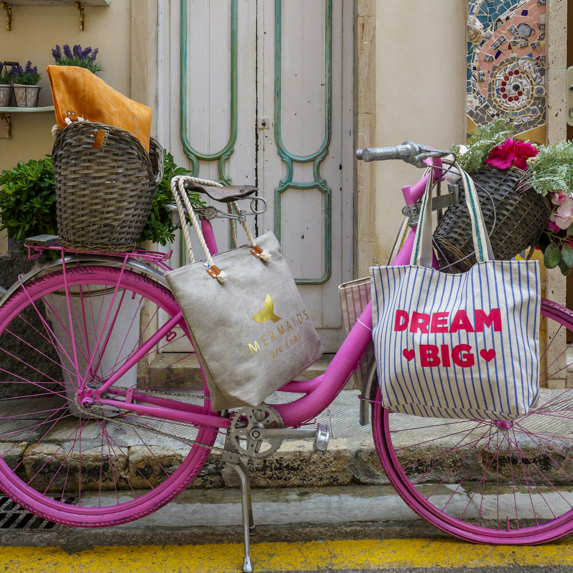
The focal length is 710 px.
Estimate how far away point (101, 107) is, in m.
2.311
